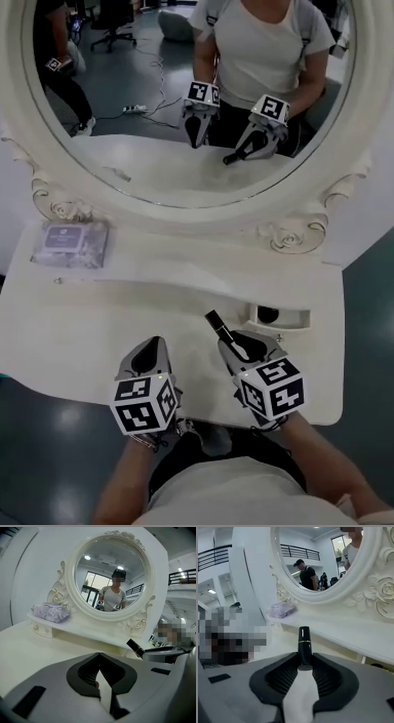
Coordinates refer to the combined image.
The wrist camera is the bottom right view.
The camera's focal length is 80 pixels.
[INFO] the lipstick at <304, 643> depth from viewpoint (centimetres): 11.5
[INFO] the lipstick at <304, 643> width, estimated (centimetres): 2.0
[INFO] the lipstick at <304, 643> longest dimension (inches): 2.3
